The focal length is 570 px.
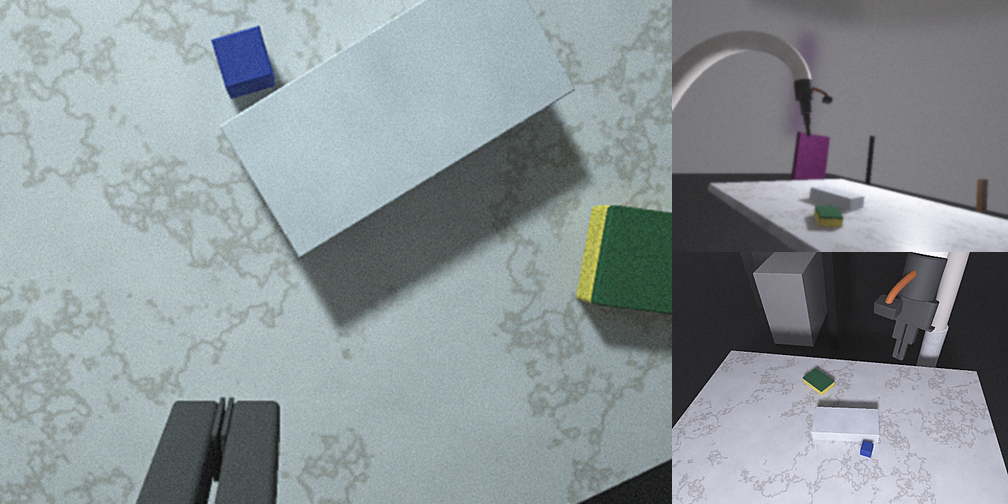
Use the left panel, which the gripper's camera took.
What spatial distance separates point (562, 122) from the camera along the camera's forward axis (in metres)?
0.39

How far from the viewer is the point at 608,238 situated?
0.37 metres

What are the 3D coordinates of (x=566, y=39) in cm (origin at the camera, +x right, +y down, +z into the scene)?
(15.1, -13.9, 39.0)

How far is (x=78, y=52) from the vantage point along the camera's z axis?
14.33 inches

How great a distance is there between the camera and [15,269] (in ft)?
1.21

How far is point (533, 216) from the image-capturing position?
0.40 meters

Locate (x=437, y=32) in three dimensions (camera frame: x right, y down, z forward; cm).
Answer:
(5.9, -12.6, 34.0)

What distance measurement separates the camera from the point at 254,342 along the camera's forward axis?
0.38m

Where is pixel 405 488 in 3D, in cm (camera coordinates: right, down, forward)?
(4.9, 16.8, 39.9)

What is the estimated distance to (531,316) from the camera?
39.9 cm

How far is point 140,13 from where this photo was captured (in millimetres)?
366

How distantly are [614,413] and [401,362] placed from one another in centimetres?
15.8

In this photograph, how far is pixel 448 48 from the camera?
341mm
